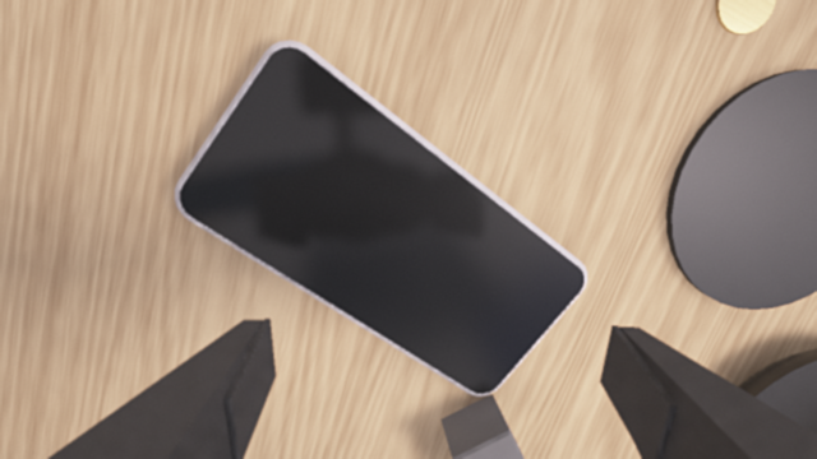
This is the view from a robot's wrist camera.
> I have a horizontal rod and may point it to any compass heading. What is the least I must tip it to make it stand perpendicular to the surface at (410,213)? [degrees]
90
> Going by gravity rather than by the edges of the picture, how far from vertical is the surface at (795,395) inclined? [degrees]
90
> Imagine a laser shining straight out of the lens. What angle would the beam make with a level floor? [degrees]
72
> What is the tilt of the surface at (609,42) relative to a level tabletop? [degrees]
0
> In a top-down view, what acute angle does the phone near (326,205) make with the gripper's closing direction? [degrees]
36
